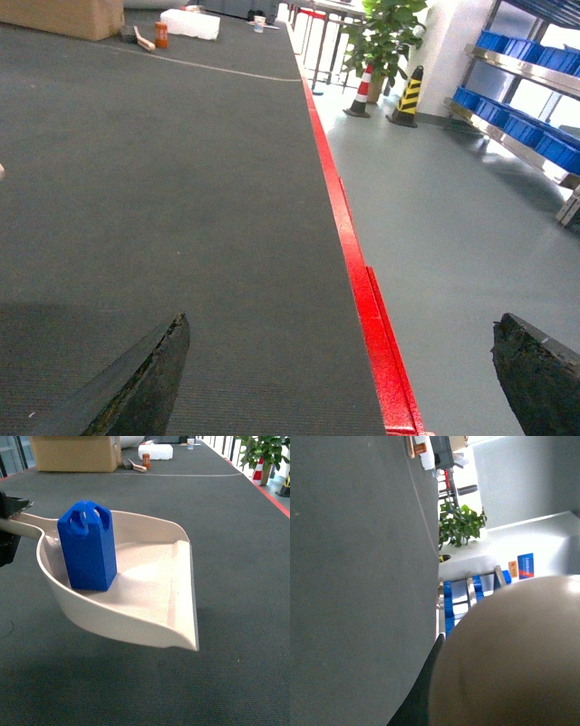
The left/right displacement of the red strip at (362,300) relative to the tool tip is 68 mm to the right.
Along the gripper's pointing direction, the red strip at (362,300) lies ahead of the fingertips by 266 mm.
